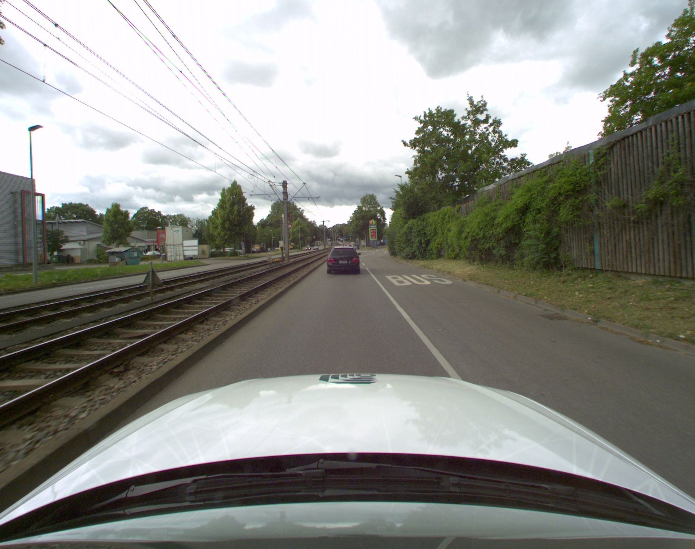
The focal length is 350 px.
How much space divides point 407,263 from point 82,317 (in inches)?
837

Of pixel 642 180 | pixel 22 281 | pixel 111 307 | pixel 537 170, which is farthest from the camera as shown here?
pixel 22 281

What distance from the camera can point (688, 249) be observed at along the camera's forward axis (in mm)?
6454

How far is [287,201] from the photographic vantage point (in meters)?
31.5

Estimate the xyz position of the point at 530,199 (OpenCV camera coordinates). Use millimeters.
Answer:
(5627, -2300, 10527)

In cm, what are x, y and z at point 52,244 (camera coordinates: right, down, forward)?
(-4879, -494, 5629)

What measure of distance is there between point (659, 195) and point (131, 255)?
4096 cm

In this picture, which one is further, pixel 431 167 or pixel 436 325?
pixel 431 167

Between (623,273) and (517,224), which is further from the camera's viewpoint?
(517,224)

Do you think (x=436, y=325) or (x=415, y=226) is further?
(x=415, y=226)

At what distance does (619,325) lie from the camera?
5.94 meters

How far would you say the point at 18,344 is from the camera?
5.64m

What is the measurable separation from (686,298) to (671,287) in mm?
635

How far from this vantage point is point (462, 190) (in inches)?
1052

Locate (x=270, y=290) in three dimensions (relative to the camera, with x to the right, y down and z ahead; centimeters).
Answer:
(-255, 48, 1149)

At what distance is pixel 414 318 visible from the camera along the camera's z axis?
7.16 m

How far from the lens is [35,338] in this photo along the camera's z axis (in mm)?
5960

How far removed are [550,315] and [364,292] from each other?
5376 millimetres

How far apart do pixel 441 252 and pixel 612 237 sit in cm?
1517

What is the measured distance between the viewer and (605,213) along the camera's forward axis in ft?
26.4

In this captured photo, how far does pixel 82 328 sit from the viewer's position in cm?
677

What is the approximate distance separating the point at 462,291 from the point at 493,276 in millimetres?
2198

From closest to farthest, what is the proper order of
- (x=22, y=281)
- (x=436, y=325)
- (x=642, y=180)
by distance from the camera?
(x=436, y=325) < (x=642, y=180) < (x=22, y=281)
